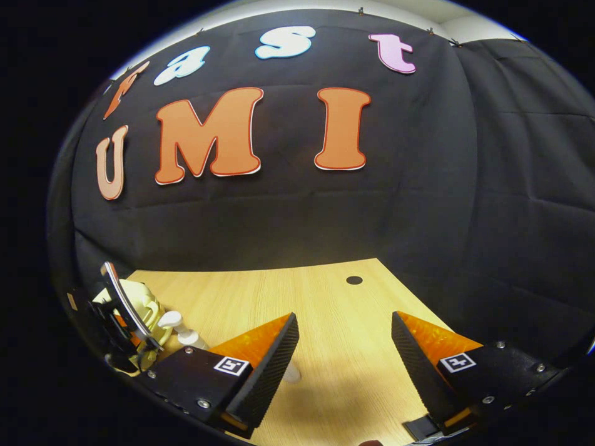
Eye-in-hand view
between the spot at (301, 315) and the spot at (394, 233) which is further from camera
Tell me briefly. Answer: The spot at (394, 233), I'd say.
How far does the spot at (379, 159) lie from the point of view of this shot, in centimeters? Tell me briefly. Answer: The depth is 55.7 cm.
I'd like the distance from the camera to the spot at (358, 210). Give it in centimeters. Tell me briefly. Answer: 62.5 cm from the camera.
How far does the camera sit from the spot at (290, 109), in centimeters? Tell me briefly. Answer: It's 47.5 cm away.
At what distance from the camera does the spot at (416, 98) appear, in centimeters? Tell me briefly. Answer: Depth: 46.7 cm.
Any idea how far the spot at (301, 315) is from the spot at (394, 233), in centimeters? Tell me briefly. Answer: Estimated: 47.2 cm.
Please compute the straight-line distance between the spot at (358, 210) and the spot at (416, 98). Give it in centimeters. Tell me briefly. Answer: Approximately 50.6 cm.
